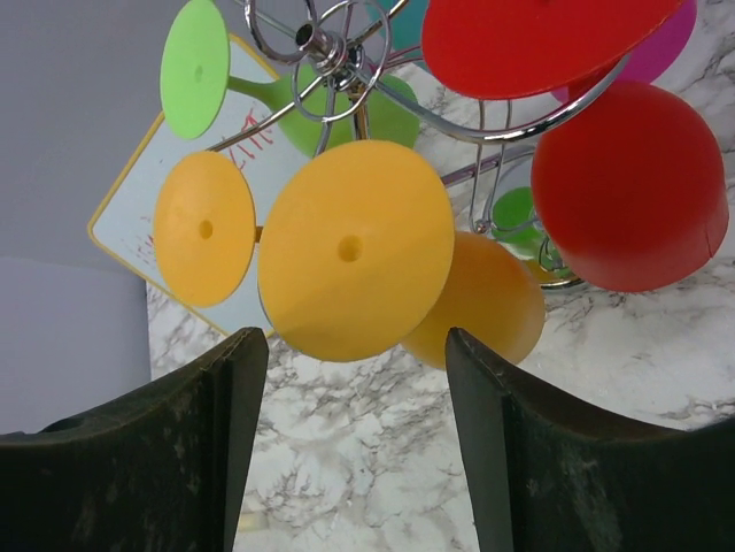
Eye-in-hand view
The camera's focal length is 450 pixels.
[request] What is the distance between the camera and point [145, 392]? No need to be exact.
[reply] 9 centimetres.
[request] Tell me the distance from the viewpoint to point [232, 316]. No need to be exact.
[reply] 65 centimetres.
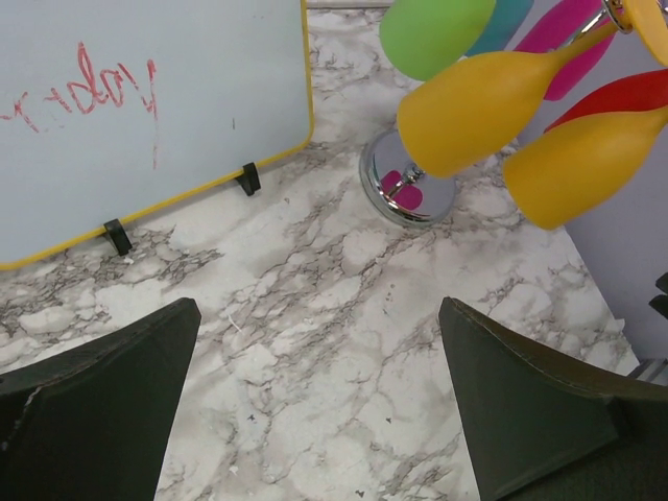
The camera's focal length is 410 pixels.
[request] What is the distance between the camera and point [372, 279]? No need to be exact.
[reply] 50 centimetres.
[request] Tell me the distance from the viewpoint to point [564, 446]. No need to be exact.
[reply] 7 centimetres.
